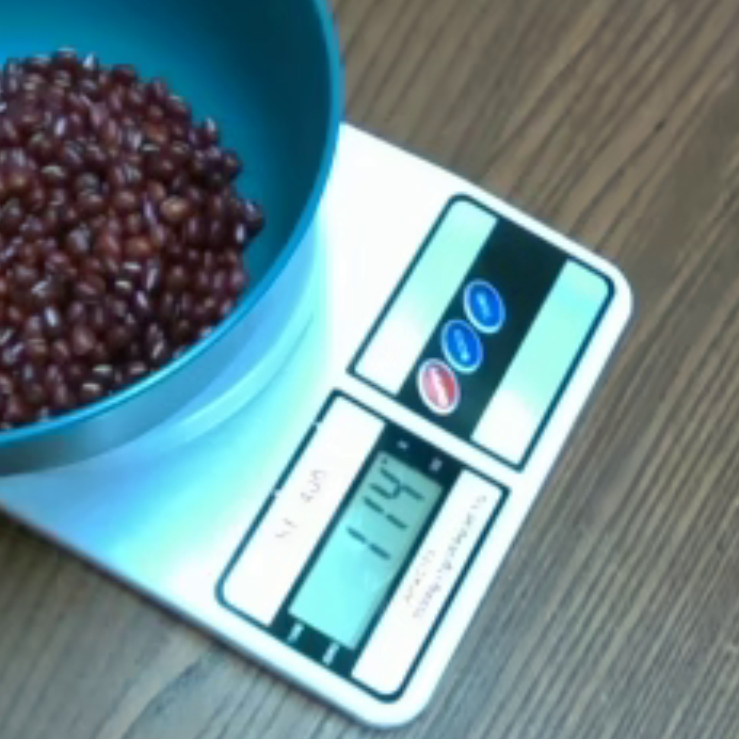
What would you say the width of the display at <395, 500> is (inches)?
It's about 0.8 inches across.
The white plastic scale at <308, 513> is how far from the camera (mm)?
The camera is 277 millimetres from the white plastic scale at <308, 513>.
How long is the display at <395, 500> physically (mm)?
About 50 millimetres.
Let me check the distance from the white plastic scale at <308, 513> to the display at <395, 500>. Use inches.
~0.9 inches
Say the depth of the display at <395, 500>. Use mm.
The display at <395, 500> sits about 280 millimetres away.
